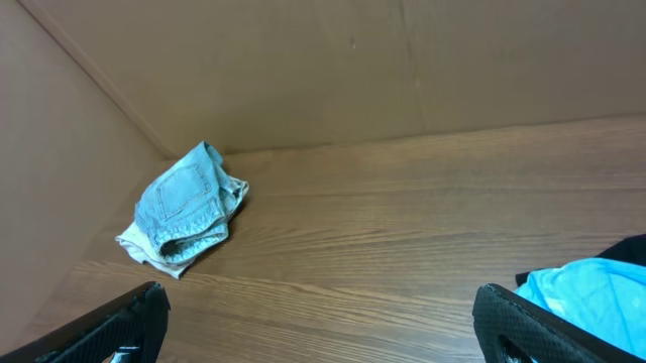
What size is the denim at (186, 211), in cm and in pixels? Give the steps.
True size ≈ 23.1 cm
Edges: (150, 242), (229, 176)
Apparent size = √((229 - 150)² + (242 - 176)²) = 103 px
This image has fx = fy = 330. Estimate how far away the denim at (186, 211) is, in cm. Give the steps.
Depth = focal length · true size / apparent size = 330 · 23.1 / 103 = 74.0 cm
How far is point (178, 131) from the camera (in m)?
0.999
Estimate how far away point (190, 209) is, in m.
0.759
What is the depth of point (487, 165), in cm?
62.9
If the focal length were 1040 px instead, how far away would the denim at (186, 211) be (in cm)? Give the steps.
Depth = focal length · true size / apparent size = 1040 · 23.1 / 103 = 233.2 cm
